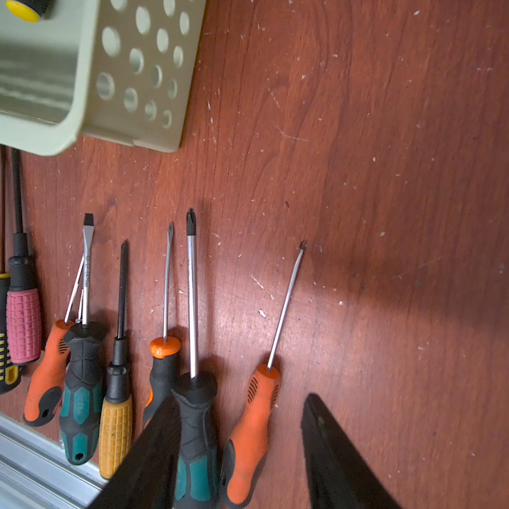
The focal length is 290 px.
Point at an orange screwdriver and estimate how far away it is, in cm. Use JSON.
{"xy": [43, 395], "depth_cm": 22.1}
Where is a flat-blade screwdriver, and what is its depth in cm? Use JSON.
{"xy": [165, 347], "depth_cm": 18.6}
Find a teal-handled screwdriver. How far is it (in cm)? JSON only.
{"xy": [80, 412], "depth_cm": 20.8}
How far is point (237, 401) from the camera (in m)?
0.191
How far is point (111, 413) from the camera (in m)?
0.206
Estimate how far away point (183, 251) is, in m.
0.187
